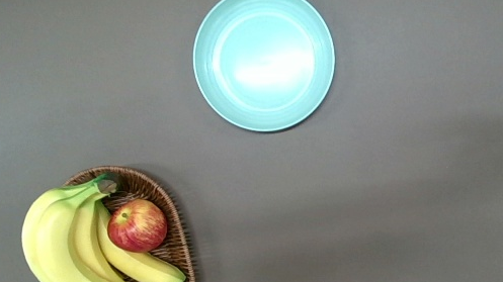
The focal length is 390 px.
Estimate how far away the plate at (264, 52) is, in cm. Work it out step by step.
Physical span ≈ 19.8 cm
Opposite edges: (193, 58), (334, 58)
Span in the image = 334 − 193 = 141 px
Distance = focal length × physical span ÷ span in the image = 390 × 19.8 ÷ 141 = 54.8 cm
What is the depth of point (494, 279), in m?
0.59
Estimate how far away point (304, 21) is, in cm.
55.2
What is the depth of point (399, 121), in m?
0.57
